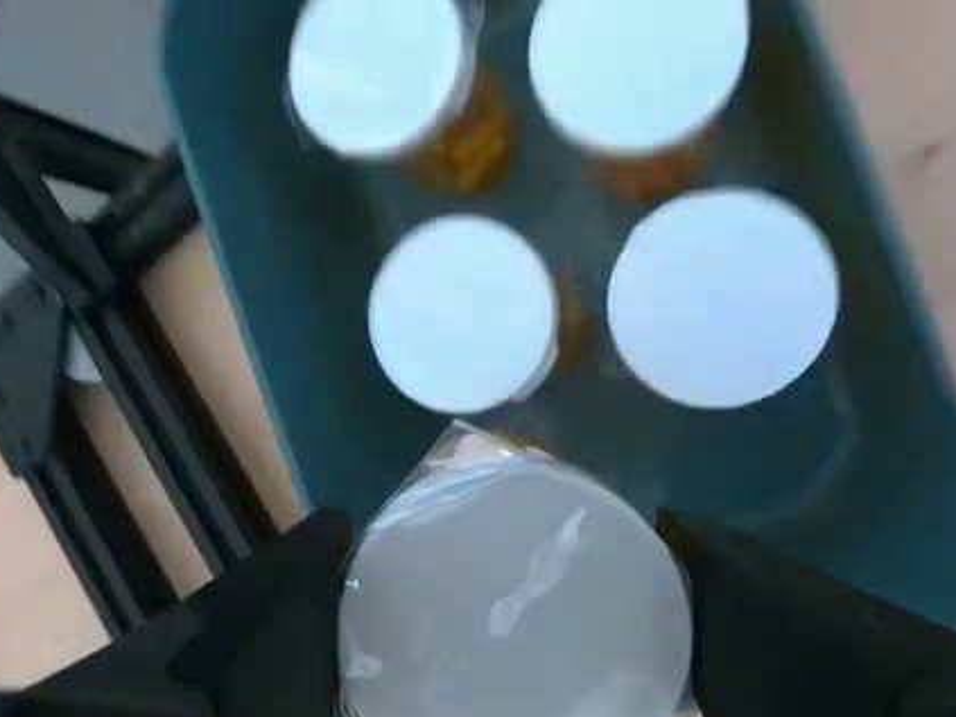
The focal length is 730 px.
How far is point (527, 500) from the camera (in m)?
0.088
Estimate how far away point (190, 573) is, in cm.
27.7
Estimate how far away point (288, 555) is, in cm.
8.8
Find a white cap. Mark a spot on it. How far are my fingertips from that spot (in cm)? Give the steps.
Where the fingertips would meet: pixel (510, 542), depth ≈ 11.0 cm
White cap: pixel (724, 274), depth ≈ 14.7 cm
Forward = object depth − fingertip depth = 14.7 − 11.0 = 3.7 cm
Right of the fingertips ≈ 4.6 cm
Down from the fingertips ≈ -4.7 cm
Total distance = √(forward² + right² + down²) = √(3.7² + 4.6² + (-4.7)²) = 7.5 cm
